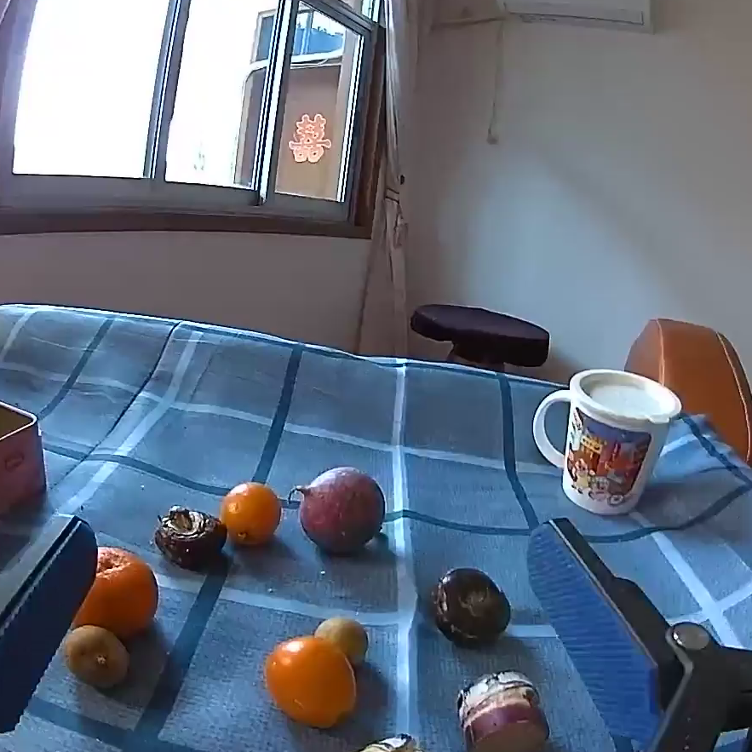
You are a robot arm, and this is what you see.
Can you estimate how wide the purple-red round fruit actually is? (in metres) 0.051
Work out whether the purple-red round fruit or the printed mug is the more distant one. printed mug
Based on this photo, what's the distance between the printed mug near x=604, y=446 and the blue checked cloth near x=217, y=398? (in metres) 0.328
